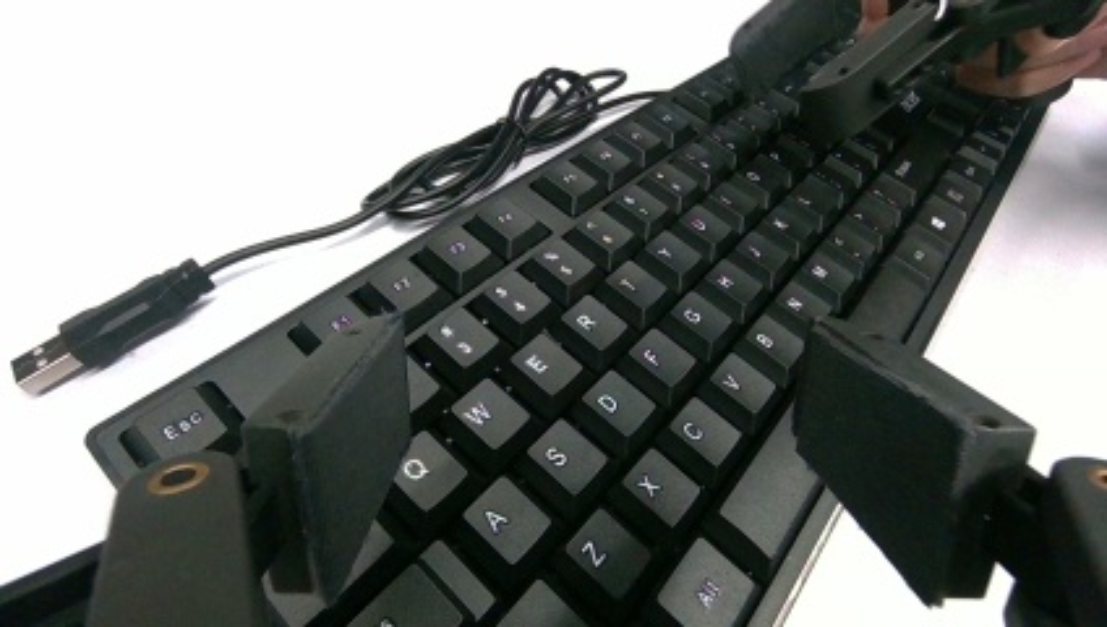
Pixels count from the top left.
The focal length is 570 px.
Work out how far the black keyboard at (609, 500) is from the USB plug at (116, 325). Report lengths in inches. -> approx 5.0 inches
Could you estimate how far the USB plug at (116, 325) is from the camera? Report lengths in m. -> Roughly 0.140 metres.
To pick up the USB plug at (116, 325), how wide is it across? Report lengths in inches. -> Around 0.5 inches across.
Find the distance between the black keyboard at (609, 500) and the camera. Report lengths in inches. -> The camera is 4.8 inches from the black keyboard at (609, 500).
